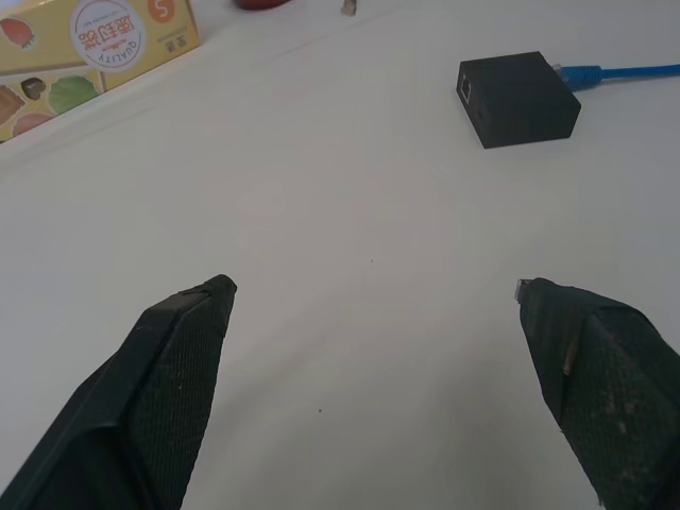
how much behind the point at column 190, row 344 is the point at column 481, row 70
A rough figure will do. ~146 mm.
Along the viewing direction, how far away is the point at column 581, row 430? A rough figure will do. ~74 mm.
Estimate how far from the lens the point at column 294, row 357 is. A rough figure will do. ~142 mm.
